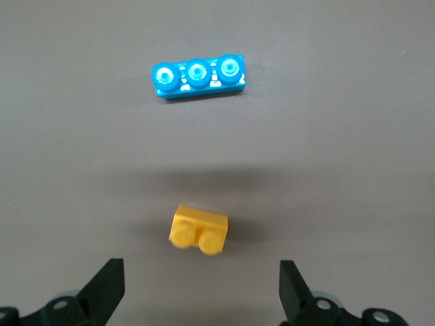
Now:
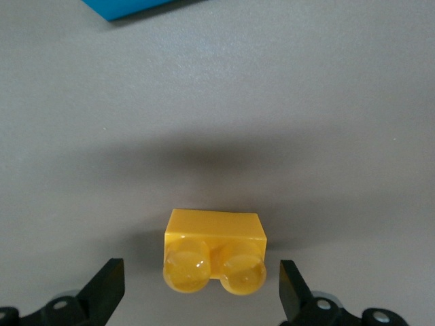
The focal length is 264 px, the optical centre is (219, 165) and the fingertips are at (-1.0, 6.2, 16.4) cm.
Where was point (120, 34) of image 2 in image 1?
[170, 107]
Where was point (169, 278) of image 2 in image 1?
[172, 238]
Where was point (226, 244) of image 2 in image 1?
[205, 227]
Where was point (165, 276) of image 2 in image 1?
[170, 236]
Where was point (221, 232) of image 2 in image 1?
[204, 220]
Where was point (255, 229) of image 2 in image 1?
[223, 222]
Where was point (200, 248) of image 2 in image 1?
[191, 226]
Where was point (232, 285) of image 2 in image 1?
[204, 247]
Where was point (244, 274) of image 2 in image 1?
[211, 242]
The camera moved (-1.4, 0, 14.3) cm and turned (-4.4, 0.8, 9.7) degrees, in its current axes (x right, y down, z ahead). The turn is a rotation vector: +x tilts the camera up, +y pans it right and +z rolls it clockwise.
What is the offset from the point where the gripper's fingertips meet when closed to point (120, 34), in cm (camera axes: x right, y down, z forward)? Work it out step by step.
Same point in image 1: (170, 107)
Lens distortion: small
Without the rotation = (170, 107) rotated by (4.4, -0.8, -9.7) degrees = (154, 95)
Disparity in y = 95 − 34 = 61 px
Pixels from centre = 95 − 165 = -70 px
Depth = (focal length × move down − pixels from centre × move ahead) ÷ disparity = (264 × 0 − (-70) × 14.3) ÷ 61 = (0 − (-1001)) ÷ 61 = 1001 ÷ 61 = 16.4 cm
Right of the camera = (x − centre x) × depth ÷ focal length = (120 − 219) × 16.4 ÷ 264 = -6.1 cm
Down from the camera = (y − centre y) × depth ÷ focal length = (34 − 165) × 16.4 ÷ 264 = -8.1 cm
From the fingertips = (right, down, depth) − fingertips = (-6.1, -8.1, 16.4) − (-1.0, 6.2, 16.4) = (-5.1, -14.3, 0.0) cm
Would closing now pinch that exact spot? no
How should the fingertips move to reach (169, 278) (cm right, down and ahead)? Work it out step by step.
Same point in image 1: (172, 238)
Lens distortion: small
Without the rotation = (172, 238) rotated by (4.4, -0.8, -9.7) degrees = (180, 224)
Disparity in y = 224 − 278 = -54 px
Pixels from centre = 224 − 165 = 59 px
Depth = (focal length × move down − pixels from centre × move ahead) ÷ disparity = (264 × 0 − 59 × 14.3) ÷ (-54) = (0 − 843.7) ÷ (-54) = -843.7 ÷ (-54) = 15.6 cm
Right of the camera = (x − centre x) × depth ÷ focal length = (169 − 219) × 15.6 ÷ 264 = -3.0 cm
Down from the camera = (y − centre y) × depth ÷ focal length = (278 − 165) × 15.6 ÷ 264 = 6.7 cm
From the fingertips = (right, down, depth) − fingertips = (-3.0, 6.7, 15.6) − (-1.0, 6.2, 16.4) = (-2.0, 0.5, -0.8) cm
Would closing now pinch that exact spot? yes
